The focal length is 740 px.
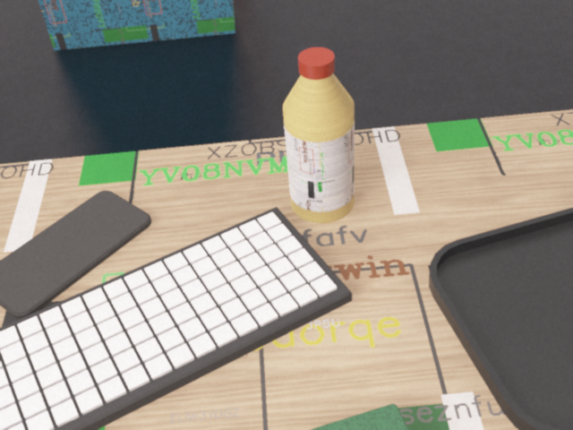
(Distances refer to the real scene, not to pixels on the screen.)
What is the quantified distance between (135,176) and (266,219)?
0.553ft

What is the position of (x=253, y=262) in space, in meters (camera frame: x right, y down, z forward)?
(-0.029, 0.042, 0.651)

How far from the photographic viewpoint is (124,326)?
611 mm

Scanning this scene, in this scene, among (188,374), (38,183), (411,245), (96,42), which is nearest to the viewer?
(188,374)

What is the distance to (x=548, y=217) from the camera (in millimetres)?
672

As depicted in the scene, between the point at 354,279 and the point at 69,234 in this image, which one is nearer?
the point at 354,279

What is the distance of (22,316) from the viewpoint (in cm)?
63.9

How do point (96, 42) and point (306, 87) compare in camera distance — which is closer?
point (306, 87)

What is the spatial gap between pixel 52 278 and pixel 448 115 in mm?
1891

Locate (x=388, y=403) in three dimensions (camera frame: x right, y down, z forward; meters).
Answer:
(0.077, 0.142, 0.559)

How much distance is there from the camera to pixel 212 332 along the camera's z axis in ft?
1.962

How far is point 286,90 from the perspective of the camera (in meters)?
2.536

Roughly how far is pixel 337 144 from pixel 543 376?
252mm

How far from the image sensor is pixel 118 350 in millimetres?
591

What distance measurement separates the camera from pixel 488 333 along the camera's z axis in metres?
0.596

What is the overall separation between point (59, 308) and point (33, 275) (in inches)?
2.28

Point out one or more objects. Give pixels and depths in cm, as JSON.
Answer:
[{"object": "phone", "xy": [67, 252], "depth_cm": 68.9}, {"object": "bottle", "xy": [320, 141], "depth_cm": 63.9}]

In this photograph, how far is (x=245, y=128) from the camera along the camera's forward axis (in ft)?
7.841
